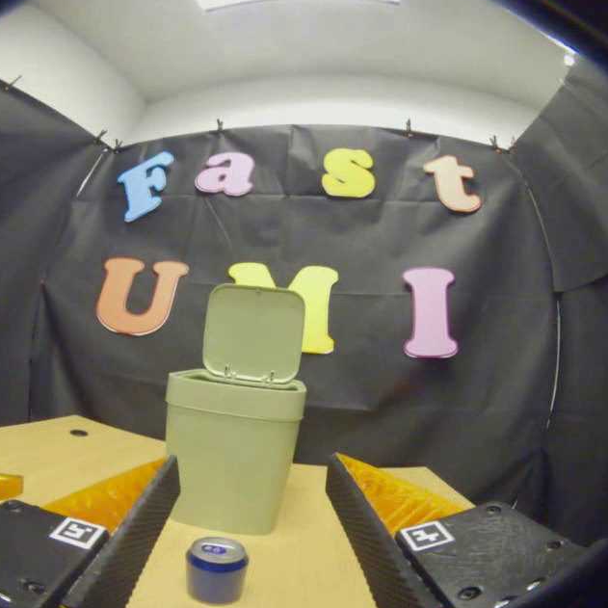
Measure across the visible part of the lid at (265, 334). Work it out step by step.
Real span ≈ 19.1 cm
Opposite edges: (204, 329), (302, 338)
Apparent span = sqrt((302 - 204)^2 + (338 - 329)^2) = 98 px
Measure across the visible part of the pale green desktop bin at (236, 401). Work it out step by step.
Real span ≈ 19.1 cm
Opposite edges: (166, 399), (302, 416)
Apparent span = sqrt((302 - 166)^2 + (416 - 399)^2) = 137 px
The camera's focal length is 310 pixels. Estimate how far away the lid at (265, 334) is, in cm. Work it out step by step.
Distance from the camera = focal length * real span / apparent span = 310 * 19.1 / 98 = 60.4 cm
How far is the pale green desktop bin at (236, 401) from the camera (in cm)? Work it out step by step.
Distance from the camera = focal length * real span / apparent span = 310 * 19.1 / 137 = 43.2 cm
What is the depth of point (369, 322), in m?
0.862
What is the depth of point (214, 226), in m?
1.022
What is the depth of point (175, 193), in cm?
105.6
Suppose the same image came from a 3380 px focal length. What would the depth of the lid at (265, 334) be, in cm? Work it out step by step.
Distance from the camera = focal length * real span / apparent span = 3380 * 19.1 / 98 = 658.8 cm
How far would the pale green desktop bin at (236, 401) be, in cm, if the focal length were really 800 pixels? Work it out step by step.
Distance from the camera = focal length * real span / apparent span = 800 * 19.1 / 137 = 111.5 cm
